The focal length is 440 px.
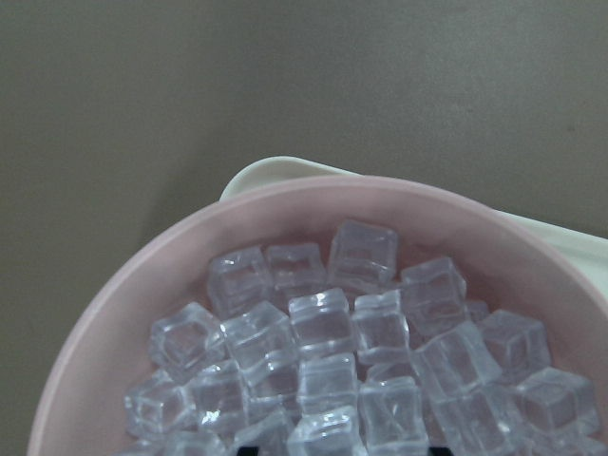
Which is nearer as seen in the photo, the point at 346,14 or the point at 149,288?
the point at 149,288

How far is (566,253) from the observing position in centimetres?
22.9

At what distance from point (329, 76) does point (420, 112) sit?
0.055 metres

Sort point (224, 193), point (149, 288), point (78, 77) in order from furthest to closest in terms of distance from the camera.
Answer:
1. point (78, 77)
2. point (224, 193)
3. point (149, 288)

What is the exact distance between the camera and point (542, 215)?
9.27 inches

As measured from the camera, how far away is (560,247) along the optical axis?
0.229 metres

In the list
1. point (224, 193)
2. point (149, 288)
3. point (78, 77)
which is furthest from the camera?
point (78, 77)

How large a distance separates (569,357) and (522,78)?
6.11 inches

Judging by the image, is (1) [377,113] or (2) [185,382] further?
(1) [377,113]

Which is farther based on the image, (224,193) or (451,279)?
(224,193)

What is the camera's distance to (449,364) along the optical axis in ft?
0.541

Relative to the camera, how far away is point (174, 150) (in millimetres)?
247

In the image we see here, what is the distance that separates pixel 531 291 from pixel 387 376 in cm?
6.3

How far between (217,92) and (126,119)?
2.12 inches

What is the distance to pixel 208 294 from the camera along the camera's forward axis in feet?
0.599

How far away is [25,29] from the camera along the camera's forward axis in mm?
257

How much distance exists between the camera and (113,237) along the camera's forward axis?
24.6cm

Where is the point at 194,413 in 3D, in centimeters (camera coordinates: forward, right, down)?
(17.4, -4.4, 7.4)

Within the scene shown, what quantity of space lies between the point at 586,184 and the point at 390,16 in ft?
0.463

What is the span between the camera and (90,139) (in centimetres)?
25.0

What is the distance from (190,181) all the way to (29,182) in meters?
0.093

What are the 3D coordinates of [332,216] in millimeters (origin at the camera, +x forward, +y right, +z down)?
(174, 11, -4)

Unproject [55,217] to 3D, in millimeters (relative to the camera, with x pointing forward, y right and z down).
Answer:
(248, -141, -5)
